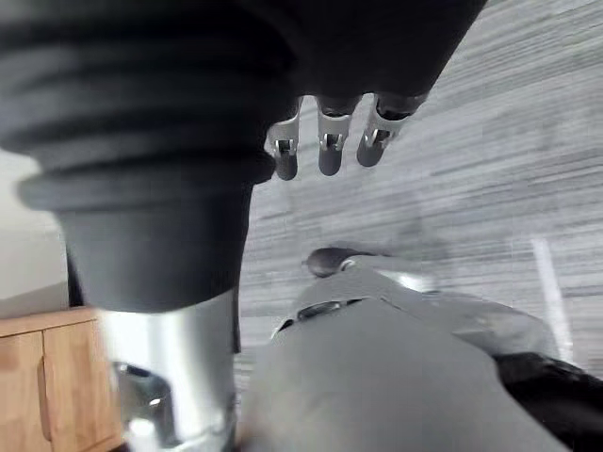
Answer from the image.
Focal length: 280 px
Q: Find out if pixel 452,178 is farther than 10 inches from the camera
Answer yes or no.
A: Yes.
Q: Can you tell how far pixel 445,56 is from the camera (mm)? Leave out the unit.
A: 88
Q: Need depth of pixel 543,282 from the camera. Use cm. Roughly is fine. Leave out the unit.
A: 46
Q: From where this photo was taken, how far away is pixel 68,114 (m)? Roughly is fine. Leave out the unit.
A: 0.04
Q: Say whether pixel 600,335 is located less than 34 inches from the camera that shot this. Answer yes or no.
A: Yes.
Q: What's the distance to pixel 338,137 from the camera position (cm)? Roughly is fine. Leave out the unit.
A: 17
